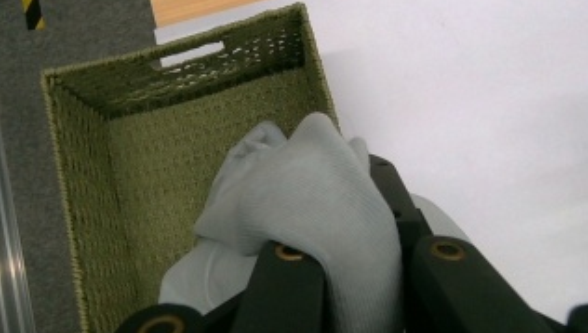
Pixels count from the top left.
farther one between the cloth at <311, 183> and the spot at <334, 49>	The spot at <334, 49>.
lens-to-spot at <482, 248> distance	0.46 metres.
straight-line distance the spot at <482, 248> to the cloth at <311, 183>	0.44 metres.
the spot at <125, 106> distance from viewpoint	0.48 metres.
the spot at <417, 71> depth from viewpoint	0.49 metres.
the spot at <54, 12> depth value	1.25 metres.
